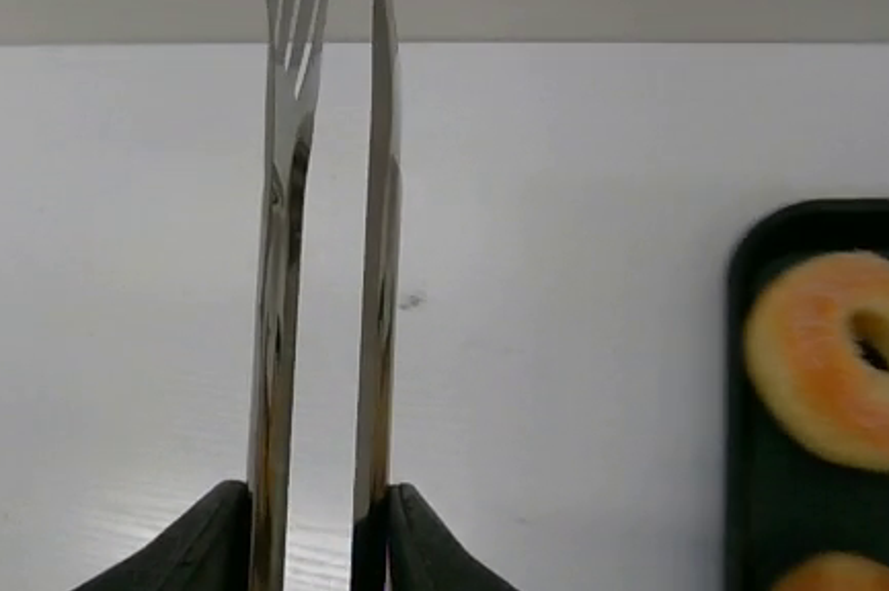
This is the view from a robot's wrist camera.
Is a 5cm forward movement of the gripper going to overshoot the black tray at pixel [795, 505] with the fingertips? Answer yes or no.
no
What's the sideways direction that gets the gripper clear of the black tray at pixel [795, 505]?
left
